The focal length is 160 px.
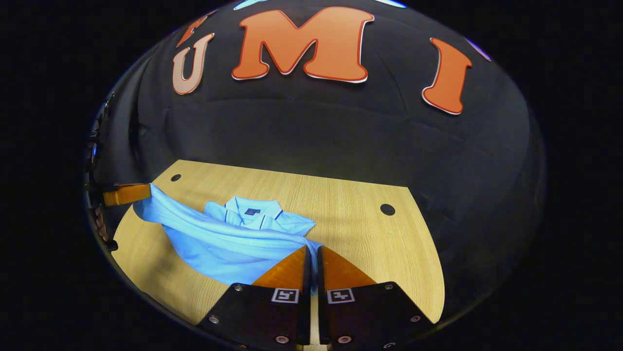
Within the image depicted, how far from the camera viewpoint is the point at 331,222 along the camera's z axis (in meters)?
0.381

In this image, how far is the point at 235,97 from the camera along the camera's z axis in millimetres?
348

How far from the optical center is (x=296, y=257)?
0.113m

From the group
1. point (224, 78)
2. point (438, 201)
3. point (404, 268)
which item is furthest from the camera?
point (438, 201)

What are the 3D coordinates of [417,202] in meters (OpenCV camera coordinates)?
(0.424, 0.102, 0.518)

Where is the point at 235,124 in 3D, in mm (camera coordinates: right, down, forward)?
(-241, -197, 416)

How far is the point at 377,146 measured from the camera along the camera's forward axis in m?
0.405

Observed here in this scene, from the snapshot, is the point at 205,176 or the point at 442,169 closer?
the point at 442,169

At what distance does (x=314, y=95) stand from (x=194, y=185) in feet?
1.696

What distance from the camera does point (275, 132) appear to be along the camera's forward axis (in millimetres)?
426

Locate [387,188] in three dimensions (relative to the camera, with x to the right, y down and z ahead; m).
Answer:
(0.264, 0.037, 0.505)

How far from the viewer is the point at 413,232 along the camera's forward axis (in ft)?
1.139

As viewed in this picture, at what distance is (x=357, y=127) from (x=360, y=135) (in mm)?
29

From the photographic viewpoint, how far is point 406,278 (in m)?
0.235

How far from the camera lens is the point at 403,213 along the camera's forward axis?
41.2 cm

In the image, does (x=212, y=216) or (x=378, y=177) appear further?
(x=378, y=177)

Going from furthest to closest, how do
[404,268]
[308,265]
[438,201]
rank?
1. [438,201]
2. [404,268]
3. [308,265]

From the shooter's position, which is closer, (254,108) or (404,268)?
(404,268)

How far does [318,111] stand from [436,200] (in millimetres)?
572

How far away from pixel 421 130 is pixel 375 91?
17.7 centimetres

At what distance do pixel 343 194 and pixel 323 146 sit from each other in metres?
0.176

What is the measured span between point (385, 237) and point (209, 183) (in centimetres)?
59.1

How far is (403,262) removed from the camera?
0.904 ft
